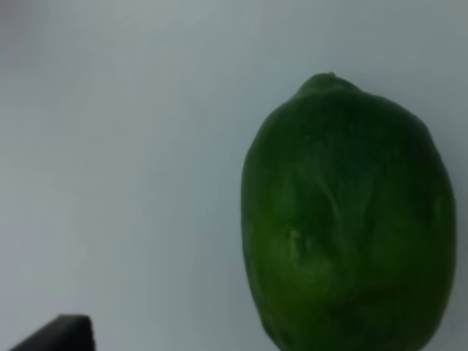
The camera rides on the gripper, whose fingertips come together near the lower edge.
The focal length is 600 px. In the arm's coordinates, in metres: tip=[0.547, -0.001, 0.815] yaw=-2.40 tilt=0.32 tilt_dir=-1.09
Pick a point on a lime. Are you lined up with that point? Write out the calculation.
Lime: pixel (349, 228)
Spot straight below the gripper: (314, 304)
Gap right in the image ≈ 0.008 m
Gap up in the image ≈ 0.018 m
Image right, in the arm's axes = (cos(yaw), sin(yaw)) = (cos(-2.40), sin(-2.40)) = (-0.737, -0.675)
Image up, in the arm's axes = (-sin(yaw), cos(yaw)) = (0.675, -0.737)
Move = gap right × image right + gap up × image up = 0.008 × (-0.737, -0.675) + 0.018 × (0.675, -0.737) = (0.006, -0.019) m
Target = tip + move = (0.547, -0.001) + (0.006, -0.019) = (0.553, -0.020) m
Distance to move = √(0.006² + (-0.019)²) = 0.01992 m
Lined up (within 0.02 m)? 0.01992 < 0.02, so yes
